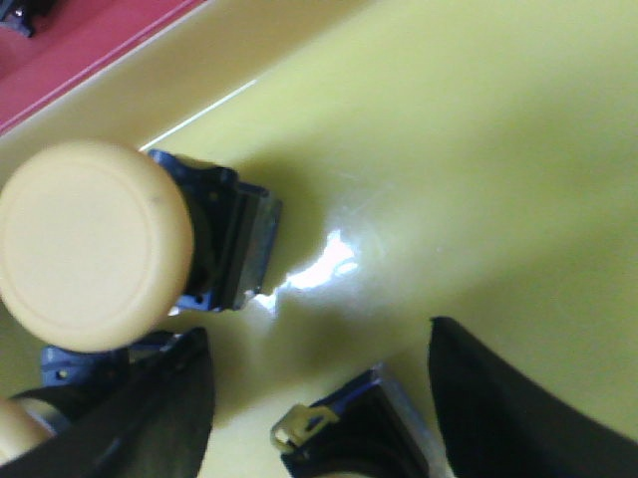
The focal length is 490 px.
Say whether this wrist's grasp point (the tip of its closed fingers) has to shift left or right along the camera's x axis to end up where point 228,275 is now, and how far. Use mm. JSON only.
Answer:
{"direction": "left", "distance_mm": 26}

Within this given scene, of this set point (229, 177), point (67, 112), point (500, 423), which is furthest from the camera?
point (67, 112)

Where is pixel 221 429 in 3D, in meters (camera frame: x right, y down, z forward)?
(-0.031, 0.067, 0.163)

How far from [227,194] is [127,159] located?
0.038m

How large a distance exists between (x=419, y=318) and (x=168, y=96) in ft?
0.345

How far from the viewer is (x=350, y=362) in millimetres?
155

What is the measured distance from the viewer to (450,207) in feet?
0.497

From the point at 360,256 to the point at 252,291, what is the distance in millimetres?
36

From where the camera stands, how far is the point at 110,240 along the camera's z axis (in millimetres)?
88

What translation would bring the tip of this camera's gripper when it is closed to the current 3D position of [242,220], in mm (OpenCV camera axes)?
(-22, -34, 13)

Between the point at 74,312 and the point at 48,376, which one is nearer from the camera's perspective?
the point at 74,312

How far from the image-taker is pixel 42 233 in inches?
3.53

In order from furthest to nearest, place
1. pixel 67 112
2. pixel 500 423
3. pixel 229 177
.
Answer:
pixel 67 112 > pixel 229 177 > pixel 500 423

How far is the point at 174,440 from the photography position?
0.089 meters

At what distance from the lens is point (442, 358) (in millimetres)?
107

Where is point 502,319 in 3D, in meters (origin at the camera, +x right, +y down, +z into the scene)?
(0.056, 0.027, 0.148)

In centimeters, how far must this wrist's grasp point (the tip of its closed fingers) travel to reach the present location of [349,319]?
4.0

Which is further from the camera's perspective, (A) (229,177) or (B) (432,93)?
(B) (432,93)

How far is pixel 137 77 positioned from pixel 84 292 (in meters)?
0.081

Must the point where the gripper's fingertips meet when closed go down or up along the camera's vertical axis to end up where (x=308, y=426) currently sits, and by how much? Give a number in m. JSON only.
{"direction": "down", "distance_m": 0.018}

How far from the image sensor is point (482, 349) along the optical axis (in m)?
0.097

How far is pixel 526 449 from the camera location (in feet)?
0.224

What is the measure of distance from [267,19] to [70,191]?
3.38 inches

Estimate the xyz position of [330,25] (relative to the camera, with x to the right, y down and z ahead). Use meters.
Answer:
(0.005, -0.065, 0.158)

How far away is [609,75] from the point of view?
144mm

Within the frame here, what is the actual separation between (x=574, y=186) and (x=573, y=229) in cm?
1.3

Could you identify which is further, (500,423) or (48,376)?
(48,376)
